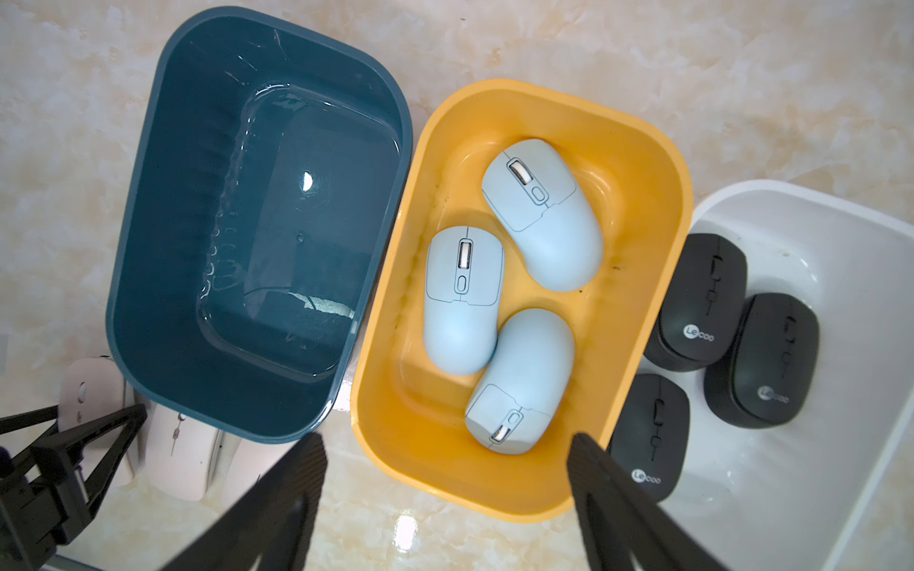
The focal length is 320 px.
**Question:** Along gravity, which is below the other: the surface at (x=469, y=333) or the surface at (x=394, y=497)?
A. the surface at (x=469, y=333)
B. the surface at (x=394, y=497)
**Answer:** B

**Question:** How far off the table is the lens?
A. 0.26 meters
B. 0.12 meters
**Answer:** A

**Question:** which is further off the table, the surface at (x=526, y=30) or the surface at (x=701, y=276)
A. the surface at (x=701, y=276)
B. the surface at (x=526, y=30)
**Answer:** A

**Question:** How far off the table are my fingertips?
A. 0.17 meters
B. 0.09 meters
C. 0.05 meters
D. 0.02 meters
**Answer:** A

